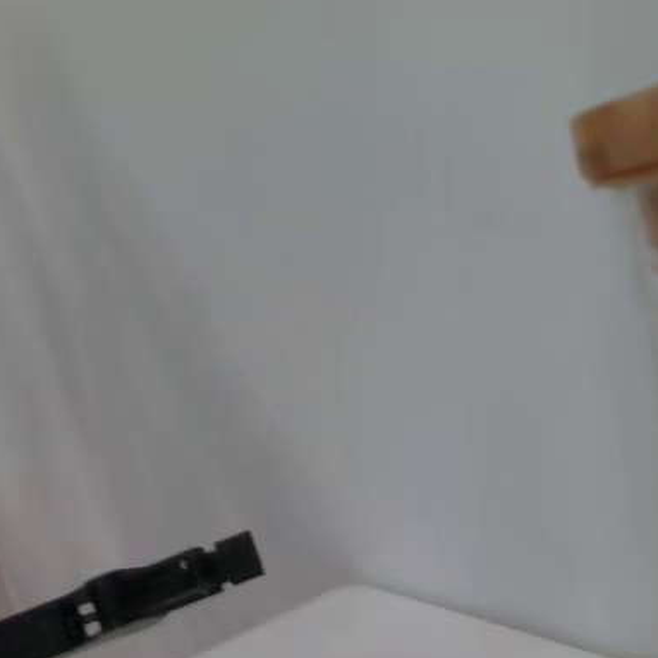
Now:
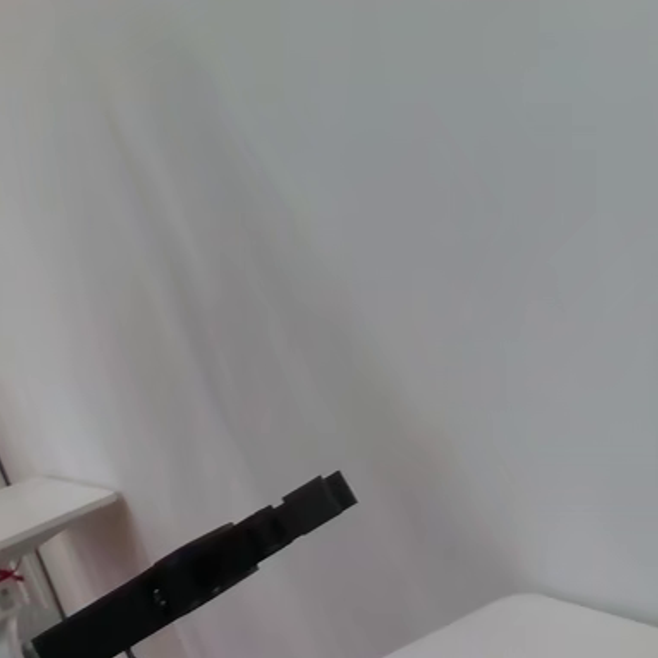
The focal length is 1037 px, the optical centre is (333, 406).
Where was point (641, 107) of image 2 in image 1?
[467, 135]
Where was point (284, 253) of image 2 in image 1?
[138, 248]
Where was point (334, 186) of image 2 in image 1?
[188, 186]
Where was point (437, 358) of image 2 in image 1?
[282, 357]
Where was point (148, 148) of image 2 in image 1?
[4, 134]
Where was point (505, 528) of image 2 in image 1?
[341, 521]
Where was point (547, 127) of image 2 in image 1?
[385, 147]
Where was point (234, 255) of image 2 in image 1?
[88, 246]
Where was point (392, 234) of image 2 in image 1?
[242, 236]
